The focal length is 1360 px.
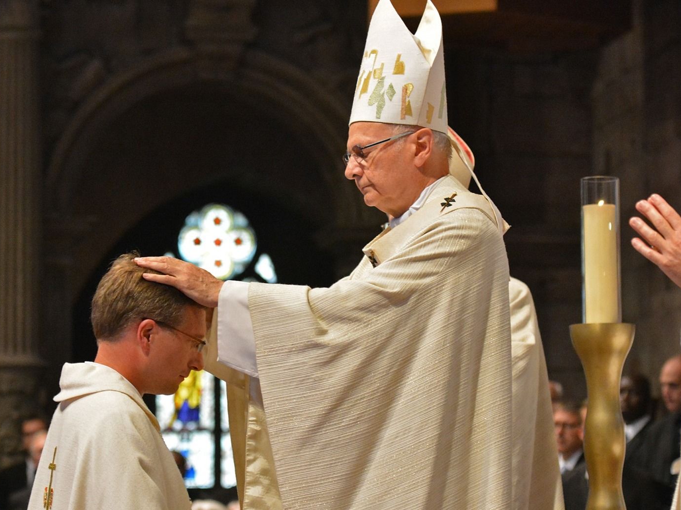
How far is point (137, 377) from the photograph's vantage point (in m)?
3.06

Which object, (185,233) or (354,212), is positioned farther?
(185,233)

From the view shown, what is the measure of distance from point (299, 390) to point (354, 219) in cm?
975

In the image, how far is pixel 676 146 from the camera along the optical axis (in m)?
11.3

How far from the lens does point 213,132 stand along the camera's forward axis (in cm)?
1529

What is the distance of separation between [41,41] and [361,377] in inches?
394

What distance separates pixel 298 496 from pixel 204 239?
12.4m

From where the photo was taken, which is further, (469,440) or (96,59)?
(96,59)

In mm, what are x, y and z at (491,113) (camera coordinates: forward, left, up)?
(13409, -1482, 1395)

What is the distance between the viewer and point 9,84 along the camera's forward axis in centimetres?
1199

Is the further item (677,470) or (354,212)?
(354,212)

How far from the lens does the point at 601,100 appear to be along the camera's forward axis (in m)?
13.2

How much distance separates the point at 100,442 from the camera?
2851 mm

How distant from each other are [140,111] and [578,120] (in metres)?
4.66

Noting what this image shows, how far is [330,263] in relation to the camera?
50.4ft

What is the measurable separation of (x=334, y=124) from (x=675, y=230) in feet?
33.0

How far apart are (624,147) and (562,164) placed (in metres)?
1.05

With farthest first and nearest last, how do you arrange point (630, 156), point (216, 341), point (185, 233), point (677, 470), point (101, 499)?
point (185, 233) > point (630, 156) > point (677, 470) > point (216, 341) > point (101, 499)

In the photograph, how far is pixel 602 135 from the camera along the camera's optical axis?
13.2 m

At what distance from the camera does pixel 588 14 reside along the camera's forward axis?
10.1 metres

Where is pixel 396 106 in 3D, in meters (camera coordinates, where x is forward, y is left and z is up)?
(3.52, -0.14, 0.38)

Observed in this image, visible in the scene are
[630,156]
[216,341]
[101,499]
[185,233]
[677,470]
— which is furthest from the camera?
[185,233]

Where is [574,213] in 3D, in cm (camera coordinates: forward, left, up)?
(1336, -229, 40)
